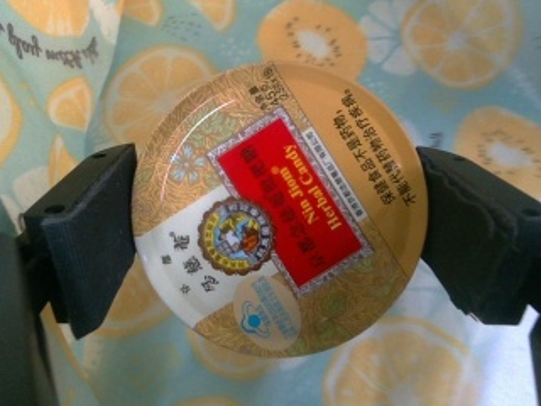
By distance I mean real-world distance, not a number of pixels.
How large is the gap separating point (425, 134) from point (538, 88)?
2.22 inches

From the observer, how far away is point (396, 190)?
0.265 feet

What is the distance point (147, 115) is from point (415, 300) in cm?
12.2

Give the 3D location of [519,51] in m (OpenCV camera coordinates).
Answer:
(0.108, -0.066, 0.165)

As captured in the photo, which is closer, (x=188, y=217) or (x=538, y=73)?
(x=188, y=217)

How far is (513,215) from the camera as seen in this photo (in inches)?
2.60

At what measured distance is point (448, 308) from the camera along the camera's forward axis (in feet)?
0.442

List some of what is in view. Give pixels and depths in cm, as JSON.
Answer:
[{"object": "round gold candy tin", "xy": [274, 203], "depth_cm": 7.9}]

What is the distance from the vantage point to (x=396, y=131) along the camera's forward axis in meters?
0.081

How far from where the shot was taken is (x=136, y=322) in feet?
0.399

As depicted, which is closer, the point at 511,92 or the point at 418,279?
the point at 418,279

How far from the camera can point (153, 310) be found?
124mm

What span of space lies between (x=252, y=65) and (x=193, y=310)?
5.5 centimetres

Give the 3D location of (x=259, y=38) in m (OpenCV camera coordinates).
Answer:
(-0.005, -0.072, 0.159)

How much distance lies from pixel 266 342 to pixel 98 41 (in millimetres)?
130

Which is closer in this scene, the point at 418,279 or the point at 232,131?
the point at 232,131

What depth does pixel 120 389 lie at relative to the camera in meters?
0.115

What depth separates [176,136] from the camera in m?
0.078
